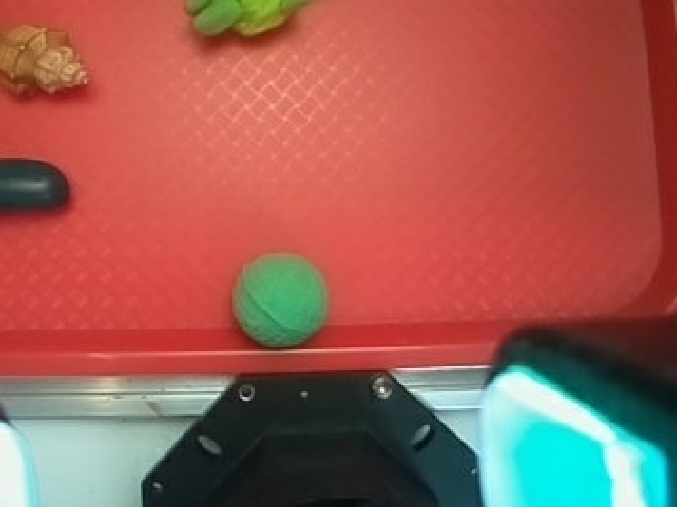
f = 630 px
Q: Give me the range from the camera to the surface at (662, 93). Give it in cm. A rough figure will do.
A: Somewhere near 31 centimetres.
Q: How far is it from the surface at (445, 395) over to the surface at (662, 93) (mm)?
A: It's about 182 millimetres.
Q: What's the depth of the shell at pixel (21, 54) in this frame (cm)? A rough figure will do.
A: Depth: 25 centimetres.
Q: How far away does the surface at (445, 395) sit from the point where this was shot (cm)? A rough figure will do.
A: Close to 30 centimetres.
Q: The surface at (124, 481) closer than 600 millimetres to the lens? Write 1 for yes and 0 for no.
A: 1
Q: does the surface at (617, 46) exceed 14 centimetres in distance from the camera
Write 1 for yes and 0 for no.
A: 1
